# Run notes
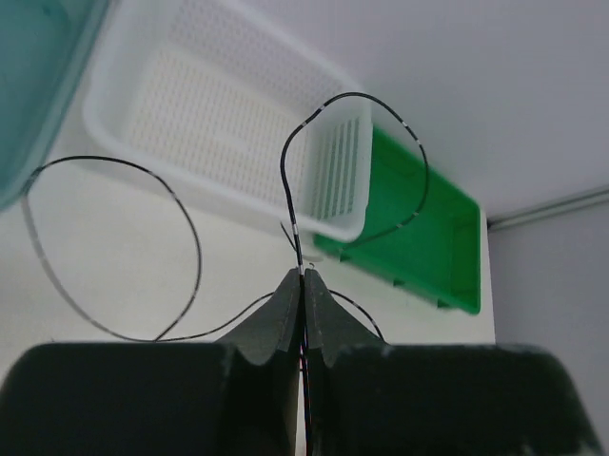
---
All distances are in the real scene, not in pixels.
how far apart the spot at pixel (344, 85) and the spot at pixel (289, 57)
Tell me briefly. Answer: About 9.6cm.
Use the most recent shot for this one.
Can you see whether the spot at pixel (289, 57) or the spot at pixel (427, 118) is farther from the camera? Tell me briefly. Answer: Probably the spot at pixel (427, 118).
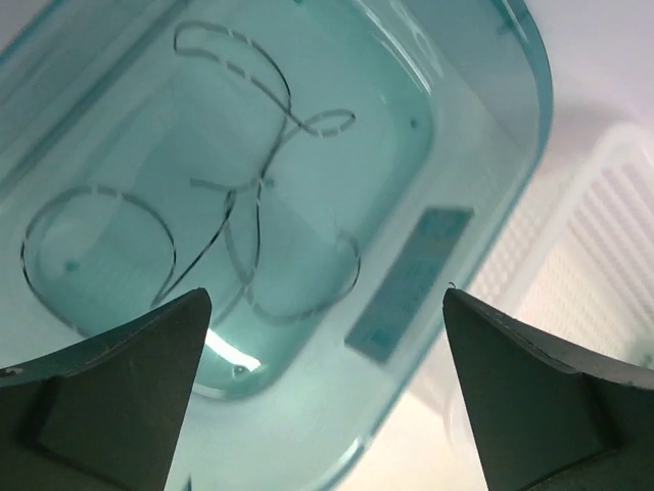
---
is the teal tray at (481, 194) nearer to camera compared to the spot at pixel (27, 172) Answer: Nope
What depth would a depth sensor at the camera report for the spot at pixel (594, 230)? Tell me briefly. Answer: About 37.5cm.
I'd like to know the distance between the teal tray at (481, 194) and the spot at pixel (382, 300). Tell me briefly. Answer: Around 10.4cm, point to point.
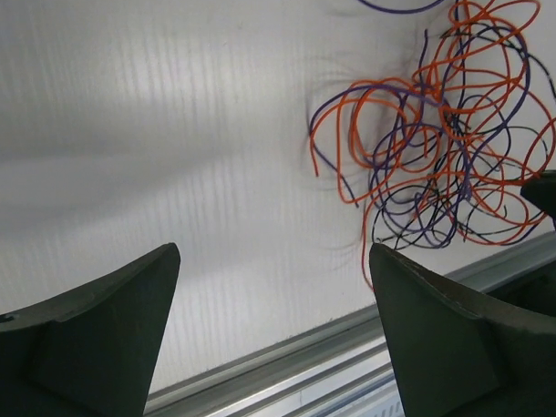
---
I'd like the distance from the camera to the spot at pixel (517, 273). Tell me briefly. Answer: I'd estimate 40.6cm.
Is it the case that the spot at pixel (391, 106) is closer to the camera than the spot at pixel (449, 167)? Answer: Yep
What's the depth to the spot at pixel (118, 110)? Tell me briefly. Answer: Close to 16.5cm.
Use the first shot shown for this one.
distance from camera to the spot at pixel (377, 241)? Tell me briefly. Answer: 66.8cm from the camera.
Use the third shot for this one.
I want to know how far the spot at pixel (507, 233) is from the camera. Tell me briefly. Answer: Roughly 36.7cm.
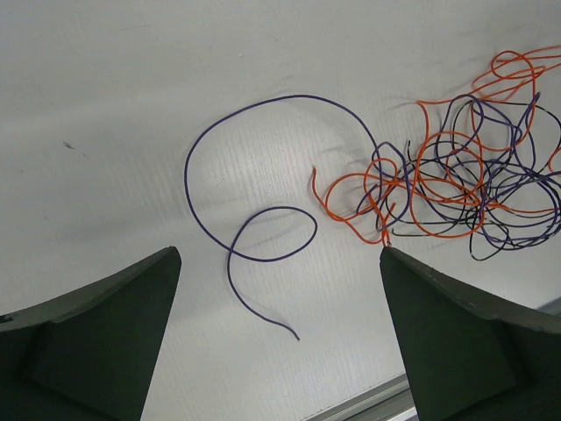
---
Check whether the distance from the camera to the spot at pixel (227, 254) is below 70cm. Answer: Yep
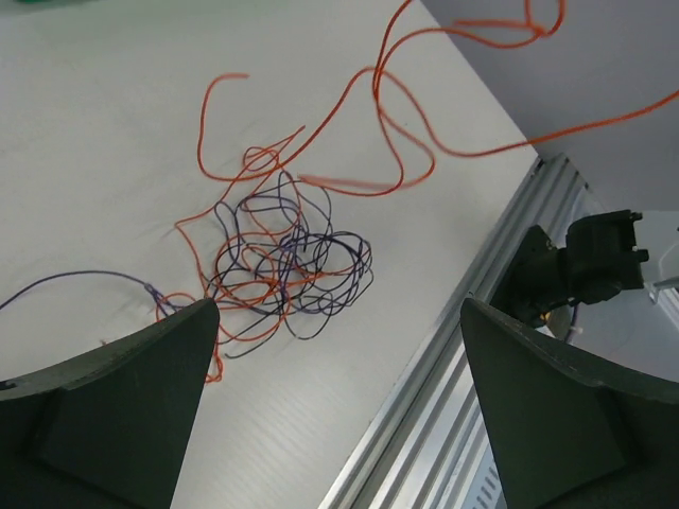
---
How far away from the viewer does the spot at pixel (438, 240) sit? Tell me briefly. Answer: Its depth is about 49.8cm.
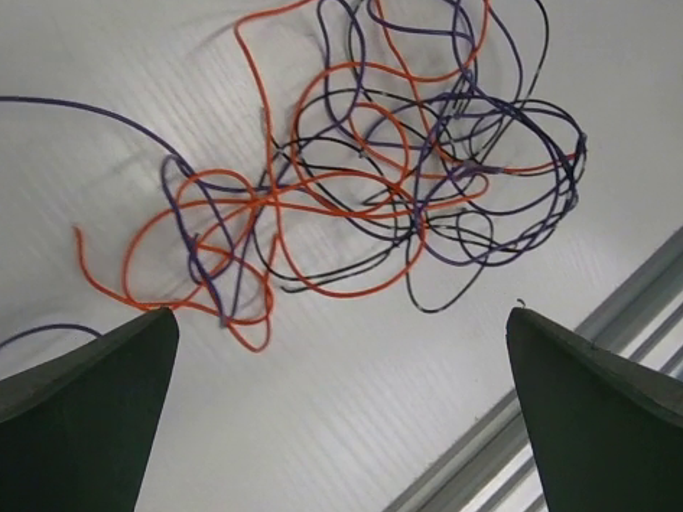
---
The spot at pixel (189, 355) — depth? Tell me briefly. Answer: Depth: 24.5cm.
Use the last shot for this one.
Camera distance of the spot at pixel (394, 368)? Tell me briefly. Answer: It's 29.4cm away.
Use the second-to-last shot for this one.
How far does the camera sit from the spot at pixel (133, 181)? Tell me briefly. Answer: About 34.2cm.
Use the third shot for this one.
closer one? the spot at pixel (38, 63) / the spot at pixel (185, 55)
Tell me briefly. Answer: I'd say the spot at pixel (38, 63).
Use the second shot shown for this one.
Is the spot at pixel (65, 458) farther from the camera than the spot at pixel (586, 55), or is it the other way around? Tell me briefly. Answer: The more distant is the spot at pixel (586, 55).
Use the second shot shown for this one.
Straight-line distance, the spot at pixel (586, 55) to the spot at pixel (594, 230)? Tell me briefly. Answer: 17.7cm or so.
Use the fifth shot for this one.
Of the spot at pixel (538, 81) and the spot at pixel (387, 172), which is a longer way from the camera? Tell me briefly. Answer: It would be the spot at pixel (538, 81).
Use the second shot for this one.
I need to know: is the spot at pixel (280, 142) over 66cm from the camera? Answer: Nope
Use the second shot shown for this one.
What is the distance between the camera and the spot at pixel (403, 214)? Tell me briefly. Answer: 31.5cm or so.
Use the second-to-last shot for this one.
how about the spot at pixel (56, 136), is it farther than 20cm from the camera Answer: Yep
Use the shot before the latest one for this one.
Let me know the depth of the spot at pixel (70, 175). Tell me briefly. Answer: The depth is 32.0cm.
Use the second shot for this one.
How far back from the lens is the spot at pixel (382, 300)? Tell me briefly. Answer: 28.5cm from the camera.
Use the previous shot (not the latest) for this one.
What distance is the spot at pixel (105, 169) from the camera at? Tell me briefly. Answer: It's roughly 33.4cm from the lens.
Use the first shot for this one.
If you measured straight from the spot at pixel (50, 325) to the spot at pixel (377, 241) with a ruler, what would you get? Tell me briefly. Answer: Just about 49.6cm.
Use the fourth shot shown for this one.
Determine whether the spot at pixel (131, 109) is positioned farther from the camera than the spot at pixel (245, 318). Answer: Nope
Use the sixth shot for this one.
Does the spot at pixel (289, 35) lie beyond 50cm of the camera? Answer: Nope
